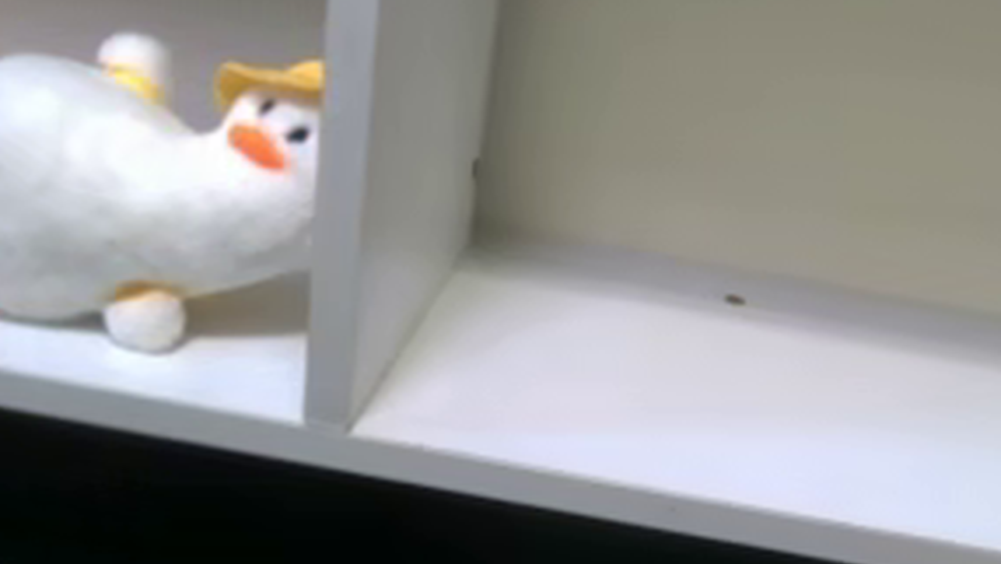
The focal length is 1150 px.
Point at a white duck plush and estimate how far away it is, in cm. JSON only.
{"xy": [110, 215], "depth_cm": 31.5}
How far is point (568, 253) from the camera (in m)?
0.478
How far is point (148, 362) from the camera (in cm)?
32.8
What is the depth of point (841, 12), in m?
0.445
